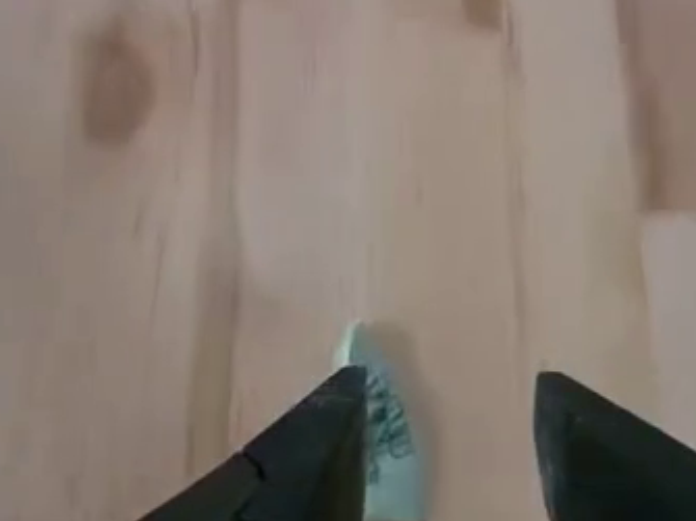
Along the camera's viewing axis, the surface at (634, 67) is 8.8 inches out.
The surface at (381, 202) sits 7.5 inches from the camera.
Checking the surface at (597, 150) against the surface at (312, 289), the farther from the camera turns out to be the surface at (597, 150).
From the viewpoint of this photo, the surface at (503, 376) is 7.1 inches away.
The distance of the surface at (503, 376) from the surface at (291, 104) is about 3.8 inches.
